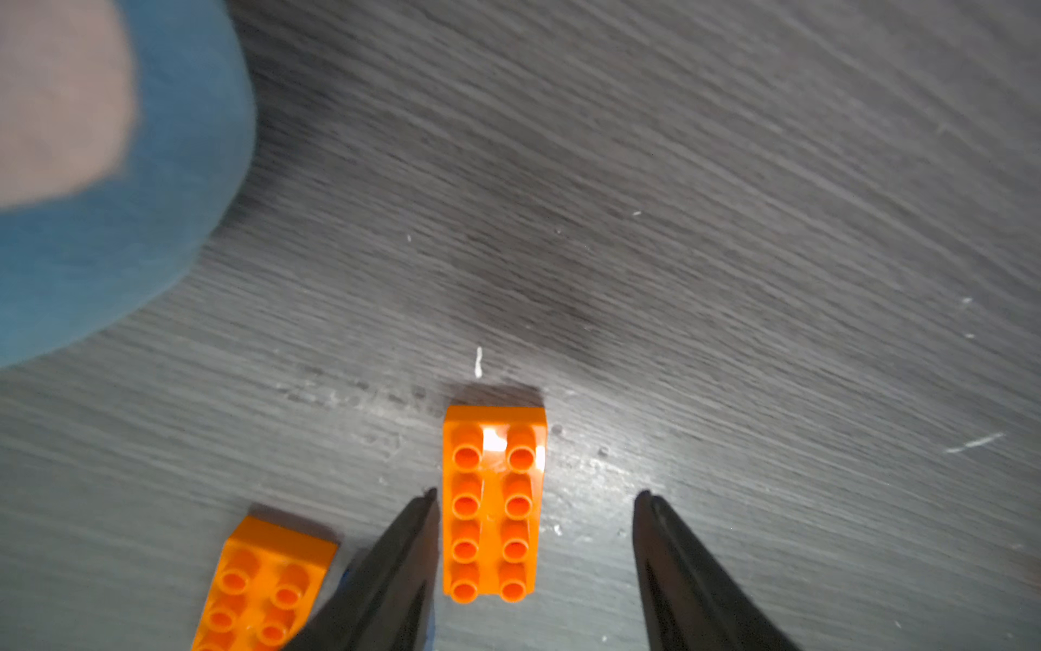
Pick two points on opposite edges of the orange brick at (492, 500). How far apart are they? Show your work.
Real size ≈ 6.1 cm
Edge pixels: (490, 593), (495, 406)
Size in pixels = √((495 − 490)² + (593 − 406)²) = 187 px
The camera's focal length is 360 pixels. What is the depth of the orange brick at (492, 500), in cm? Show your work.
Depth = focal length × real size / size in pixels = 360 × 6.1 / 187 = 11.7 cm
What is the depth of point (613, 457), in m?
0.125
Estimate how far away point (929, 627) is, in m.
0.159
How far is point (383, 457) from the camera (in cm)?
11.9
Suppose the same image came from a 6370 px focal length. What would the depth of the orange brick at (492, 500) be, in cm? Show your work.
Depth = focal length × real size / size in pixels = 6370 × 6.1 / 187 = 207.8 cm
